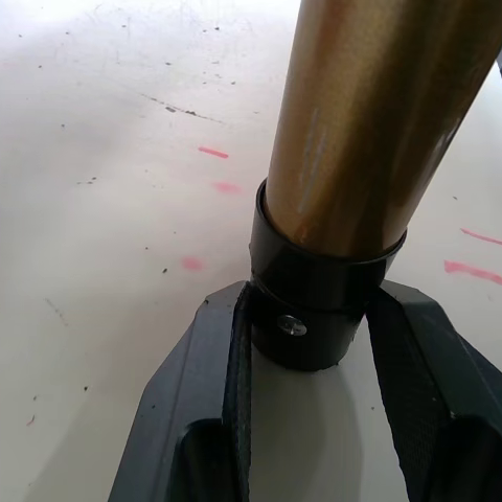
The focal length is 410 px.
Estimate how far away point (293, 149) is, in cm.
6.6
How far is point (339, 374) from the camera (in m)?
0.102
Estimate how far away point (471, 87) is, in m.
0.058
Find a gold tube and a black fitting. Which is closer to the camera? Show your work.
Gold tube: at (386, 75), depth ≈ 5.5 cm
Black fitting: at (309, 298), depth ≈ 8.0 cm
Comparison: 5.5 < 8.0
Closer: gold tube
